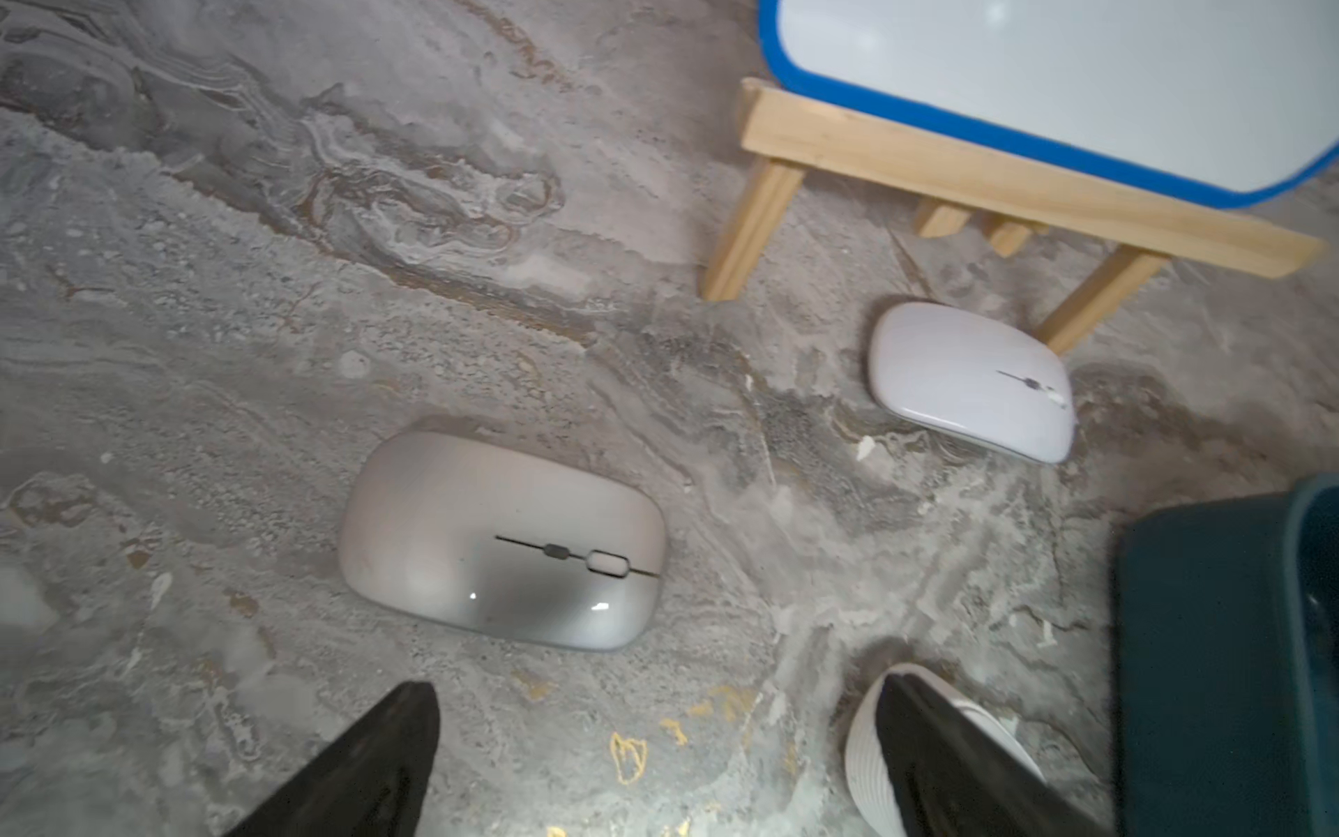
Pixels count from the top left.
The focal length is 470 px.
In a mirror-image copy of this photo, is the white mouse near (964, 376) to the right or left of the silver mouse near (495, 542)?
Left.

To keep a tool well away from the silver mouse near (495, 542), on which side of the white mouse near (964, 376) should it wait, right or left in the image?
Right.

